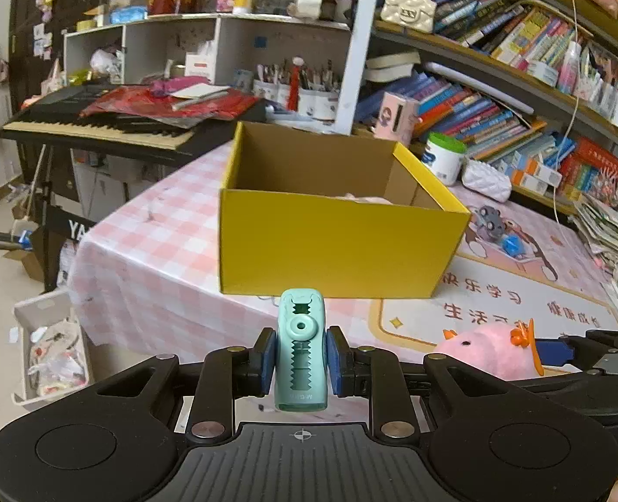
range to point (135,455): 47 millimeters
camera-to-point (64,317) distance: 975 millimeters
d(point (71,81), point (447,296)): 1459 millimeters
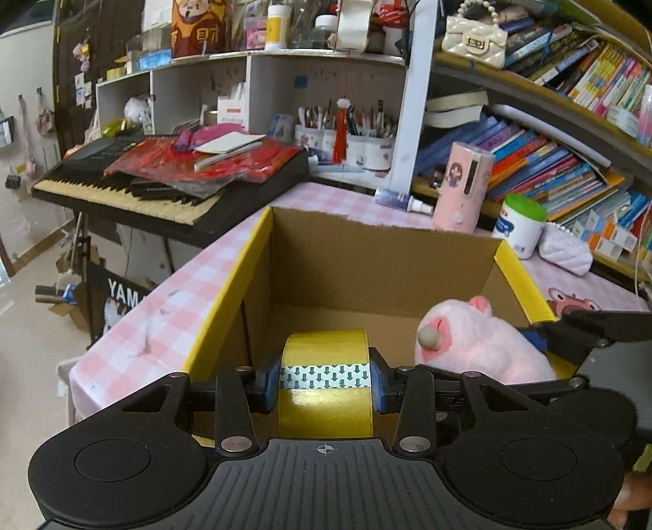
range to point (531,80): 423 millimeters
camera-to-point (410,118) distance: 510 millimeters
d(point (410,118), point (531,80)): 304 millimeters
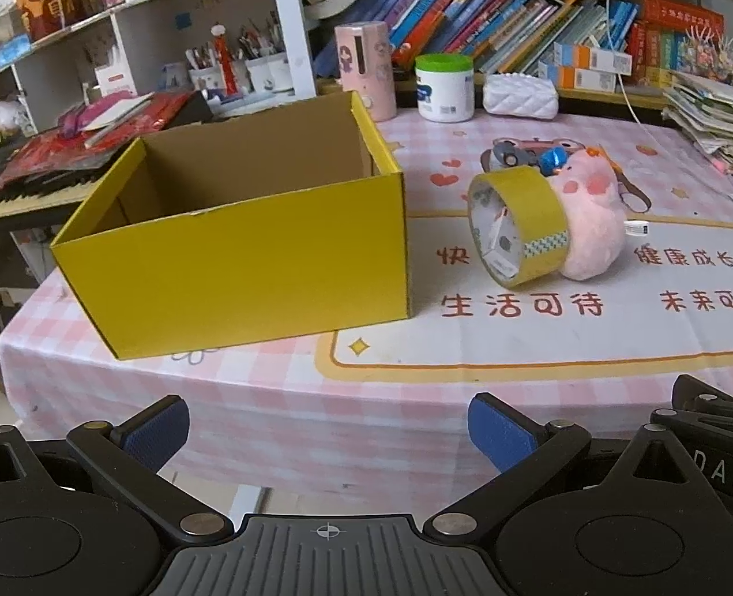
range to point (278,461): 352 millimeters
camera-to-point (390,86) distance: 634 millimeters
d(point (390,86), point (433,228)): 351 millimeters
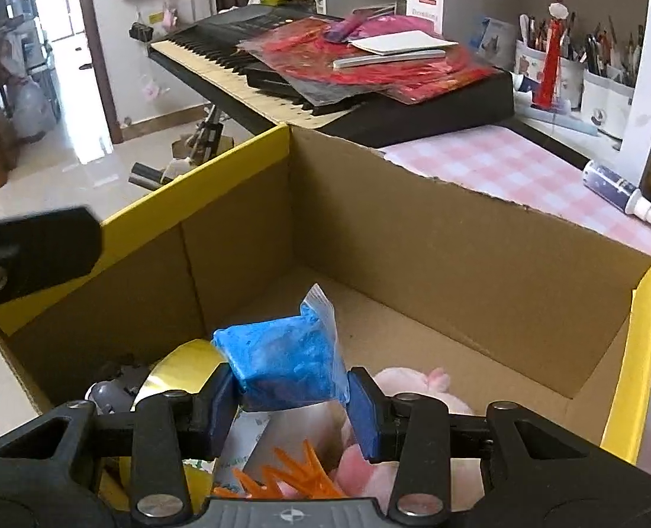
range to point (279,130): 270 millimeters
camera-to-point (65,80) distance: 2728 millimeters
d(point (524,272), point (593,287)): 40 millimeters
